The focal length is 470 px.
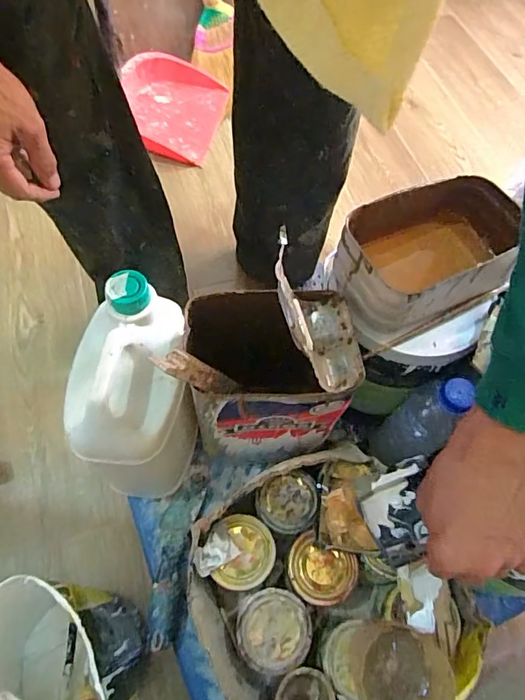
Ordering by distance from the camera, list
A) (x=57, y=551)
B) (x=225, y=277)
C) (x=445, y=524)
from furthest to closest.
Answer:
(x=225, y=277) → (x=57, y=551) → (x=445, y=524)

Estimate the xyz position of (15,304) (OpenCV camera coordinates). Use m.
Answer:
(-0.451, -0.084, 0.865)

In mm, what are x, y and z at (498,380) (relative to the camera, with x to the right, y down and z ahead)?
(145, 19, 292)

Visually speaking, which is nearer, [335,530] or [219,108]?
[335,530]

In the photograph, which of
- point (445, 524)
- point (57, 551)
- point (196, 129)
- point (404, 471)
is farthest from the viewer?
point (196, 129)

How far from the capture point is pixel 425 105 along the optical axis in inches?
47.41

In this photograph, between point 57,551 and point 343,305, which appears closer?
point 343,305

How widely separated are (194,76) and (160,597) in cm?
111.4

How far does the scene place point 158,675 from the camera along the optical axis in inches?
23.99

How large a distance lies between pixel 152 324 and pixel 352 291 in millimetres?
199

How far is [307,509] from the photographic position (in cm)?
50.7

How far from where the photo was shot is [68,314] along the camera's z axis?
2.859ft

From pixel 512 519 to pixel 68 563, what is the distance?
600mm

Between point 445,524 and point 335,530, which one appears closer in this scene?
point 445,524

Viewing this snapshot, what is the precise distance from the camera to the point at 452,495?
316 mm

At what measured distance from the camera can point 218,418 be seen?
0.441 meters

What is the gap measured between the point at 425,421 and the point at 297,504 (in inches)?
6.34

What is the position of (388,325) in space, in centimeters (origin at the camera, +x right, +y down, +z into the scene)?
(11.9, -2.3, 44.8)

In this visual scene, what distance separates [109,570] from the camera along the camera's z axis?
672 millimetres

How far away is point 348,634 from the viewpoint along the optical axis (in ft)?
1.469

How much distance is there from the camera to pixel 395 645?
43.9 cm

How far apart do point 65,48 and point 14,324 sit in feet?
1.769

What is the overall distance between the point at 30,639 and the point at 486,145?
4.312 feet
